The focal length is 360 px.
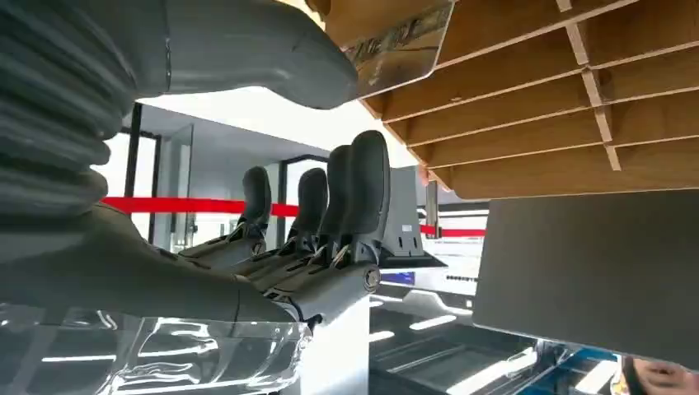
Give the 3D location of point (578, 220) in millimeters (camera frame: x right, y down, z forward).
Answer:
(184, 16, 285)

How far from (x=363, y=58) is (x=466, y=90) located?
5.8cm

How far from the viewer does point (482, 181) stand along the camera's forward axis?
0.25m

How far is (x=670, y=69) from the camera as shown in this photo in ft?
0.49

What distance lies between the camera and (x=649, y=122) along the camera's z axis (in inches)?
6.79

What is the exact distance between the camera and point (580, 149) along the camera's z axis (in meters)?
0.21

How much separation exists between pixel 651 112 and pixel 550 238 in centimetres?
14.2

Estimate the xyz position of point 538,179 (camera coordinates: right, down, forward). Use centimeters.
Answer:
(12.1, -1.3, 22.7)

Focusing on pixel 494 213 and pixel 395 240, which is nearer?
pixel 494 213

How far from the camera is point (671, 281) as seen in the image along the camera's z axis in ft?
0.77

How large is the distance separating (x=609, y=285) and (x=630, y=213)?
5.8cm

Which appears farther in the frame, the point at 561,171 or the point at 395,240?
the point at 395,240

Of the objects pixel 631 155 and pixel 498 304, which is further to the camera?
pixel 498 304

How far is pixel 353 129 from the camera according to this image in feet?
1.83

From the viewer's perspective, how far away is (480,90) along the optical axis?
18.2cm

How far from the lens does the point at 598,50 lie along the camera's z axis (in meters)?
0.15

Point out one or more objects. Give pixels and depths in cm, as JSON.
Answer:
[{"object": "glossy card", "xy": [396, 53], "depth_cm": 15.2}]

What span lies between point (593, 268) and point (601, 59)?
179mm
